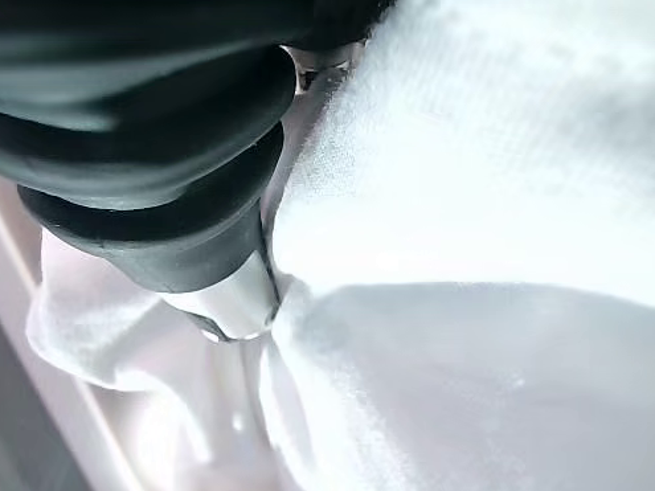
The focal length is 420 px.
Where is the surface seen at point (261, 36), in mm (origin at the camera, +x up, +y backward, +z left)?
(26, -55, 8)

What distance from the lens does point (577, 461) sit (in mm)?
77

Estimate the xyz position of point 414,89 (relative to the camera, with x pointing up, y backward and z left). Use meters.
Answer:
(0.023, -0.065, -0.013)

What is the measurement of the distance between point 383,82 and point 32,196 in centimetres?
5.6

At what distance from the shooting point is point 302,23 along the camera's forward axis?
2.53 inches

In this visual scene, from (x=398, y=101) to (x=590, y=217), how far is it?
0.121ft

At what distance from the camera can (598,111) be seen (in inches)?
2.39

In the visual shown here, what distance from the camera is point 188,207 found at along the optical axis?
64 mm

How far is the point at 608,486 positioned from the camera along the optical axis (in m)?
0.075

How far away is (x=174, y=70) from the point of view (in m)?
0.050

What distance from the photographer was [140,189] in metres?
0.058

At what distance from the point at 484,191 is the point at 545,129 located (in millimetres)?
13

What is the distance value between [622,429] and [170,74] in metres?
0.093

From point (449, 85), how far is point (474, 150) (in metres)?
0.011

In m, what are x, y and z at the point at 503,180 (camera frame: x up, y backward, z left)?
(0.010, -0.069, -0.029)

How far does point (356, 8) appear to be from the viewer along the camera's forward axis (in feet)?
0.256

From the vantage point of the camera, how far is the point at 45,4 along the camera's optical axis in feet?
0.133
